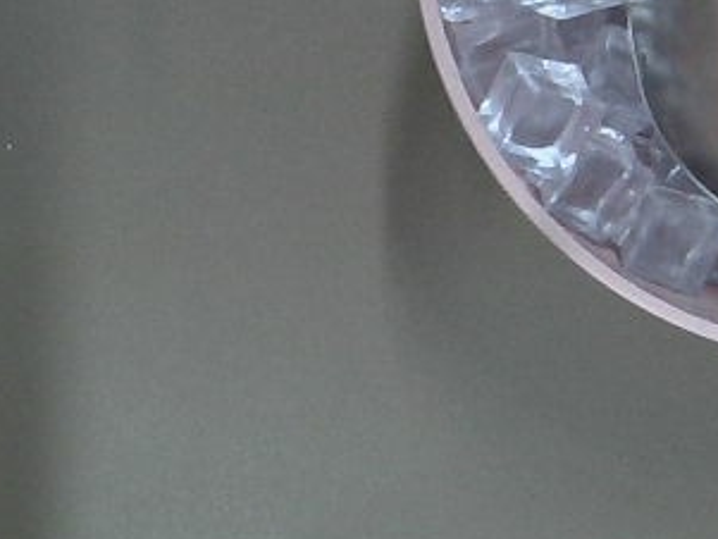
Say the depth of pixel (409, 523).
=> Around 0.348 m.
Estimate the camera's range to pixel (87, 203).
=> The depth is 0.329 m.
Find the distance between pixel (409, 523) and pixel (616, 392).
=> Approximately 0.076 m.
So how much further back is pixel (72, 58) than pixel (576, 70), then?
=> Roughly 0.045 m.
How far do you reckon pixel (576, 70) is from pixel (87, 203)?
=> My estimate is 0.148 m.
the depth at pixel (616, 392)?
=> It's 0.351 m away.
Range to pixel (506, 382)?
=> I'd estimate 0.347 m.
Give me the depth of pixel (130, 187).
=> Around 0.330 m.
